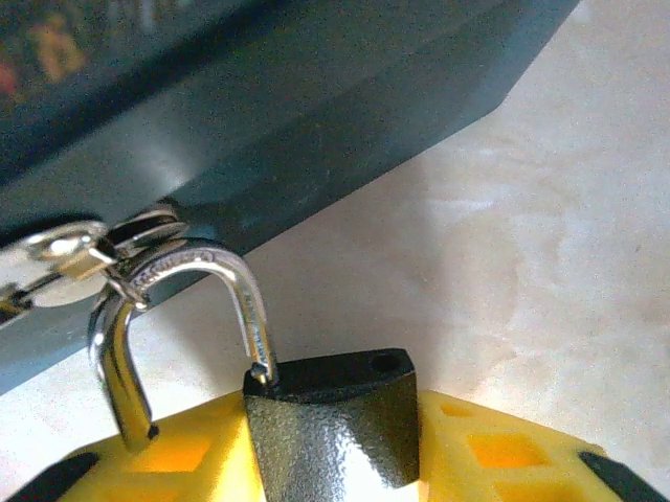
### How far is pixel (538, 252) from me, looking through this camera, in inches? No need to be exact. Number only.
4

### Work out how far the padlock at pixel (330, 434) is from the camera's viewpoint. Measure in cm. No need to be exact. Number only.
7

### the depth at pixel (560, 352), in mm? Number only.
93

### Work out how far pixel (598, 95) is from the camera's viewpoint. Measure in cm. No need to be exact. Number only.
10

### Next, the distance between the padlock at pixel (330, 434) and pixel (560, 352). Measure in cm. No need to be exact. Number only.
6

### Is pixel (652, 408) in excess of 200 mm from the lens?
No.

